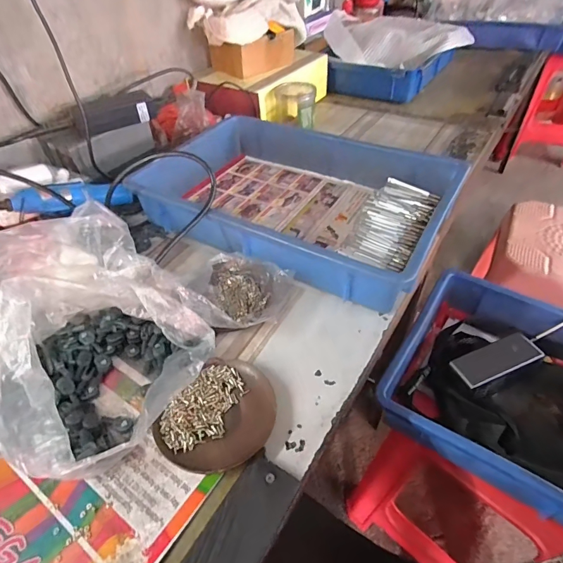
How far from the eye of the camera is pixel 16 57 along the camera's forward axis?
0.57 meters

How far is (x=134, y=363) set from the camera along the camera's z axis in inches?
16.96

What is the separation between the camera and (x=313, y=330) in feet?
1.50

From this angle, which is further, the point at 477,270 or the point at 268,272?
the point at 477,270

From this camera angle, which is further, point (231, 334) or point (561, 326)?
point (561, 326)

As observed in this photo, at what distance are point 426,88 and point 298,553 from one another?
1.12 metres

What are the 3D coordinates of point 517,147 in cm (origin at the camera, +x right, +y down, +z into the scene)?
(127.6, -72.6, 207.5)

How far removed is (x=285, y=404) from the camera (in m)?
0.39

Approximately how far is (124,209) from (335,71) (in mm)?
697

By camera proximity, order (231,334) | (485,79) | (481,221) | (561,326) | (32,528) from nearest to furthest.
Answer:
(32,528), (231,334), (561,326), (485,79), (481,221)

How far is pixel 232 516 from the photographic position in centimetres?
31.2

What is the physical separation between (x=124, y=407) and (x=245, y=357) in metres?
0.13

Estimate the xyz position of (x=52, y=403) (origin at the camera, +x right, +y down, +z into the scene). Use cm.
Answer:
(-21.1, 11.3, 35.4)

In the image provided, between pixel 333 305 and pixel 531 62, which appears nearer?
pixel 333 305

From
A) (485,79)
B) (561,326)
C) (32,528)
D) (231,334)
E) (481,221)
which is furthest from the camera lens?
(481,221)

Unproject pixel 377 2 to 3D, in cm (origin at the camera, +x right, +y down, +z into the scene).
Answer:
(33.2, -96.6, 133.2)

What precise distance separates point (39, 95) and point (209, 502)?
64.9 centimetres

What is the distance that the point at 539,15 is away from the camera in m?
1.21

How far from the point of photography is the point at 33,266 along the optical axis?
433mm

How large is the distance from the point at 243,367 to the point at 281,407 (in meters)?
0.06

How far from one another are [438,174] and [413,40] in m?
0.68

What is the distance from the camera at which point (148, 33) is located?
74.1 cm

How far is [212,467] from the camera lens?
1.082 feet
